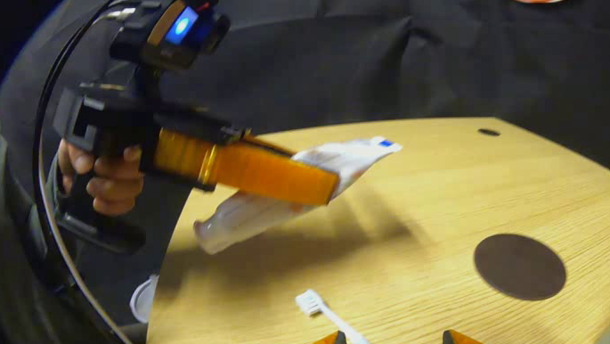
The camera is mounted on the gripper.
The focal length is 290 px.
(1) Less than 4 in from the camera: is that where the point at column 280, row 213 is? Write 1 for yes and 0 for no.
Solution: 0
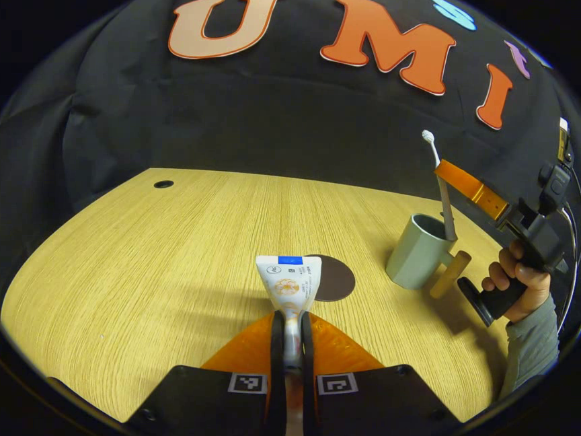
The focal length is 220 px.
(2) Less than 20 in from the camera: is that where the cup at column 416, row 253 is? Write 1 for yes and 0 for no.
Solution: 1
